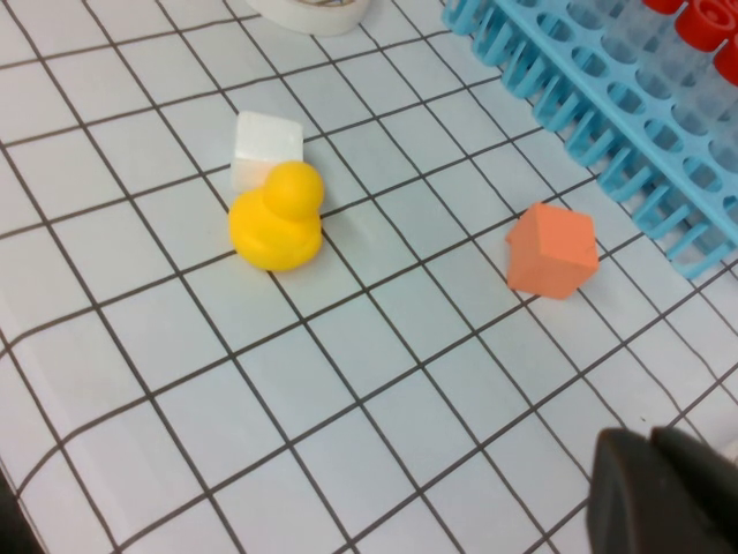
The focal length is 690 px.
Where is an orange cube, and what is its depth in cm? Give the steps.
Location: (551, 251)
Edge pixels: (508, 243), (597, 260)
Size in pixels = √((597 − 508)² + (260 − 243)²) = 91 px
Physical size ≈ 5.2 cm
Depth = focal length × physical size ÷ size in pixels = 690 × 5.2 ÷ 91 = 39.4 cm
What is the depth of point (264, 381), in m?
0.317
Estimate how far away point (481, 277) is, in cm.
38.5
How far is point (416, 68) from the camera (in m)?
0.458
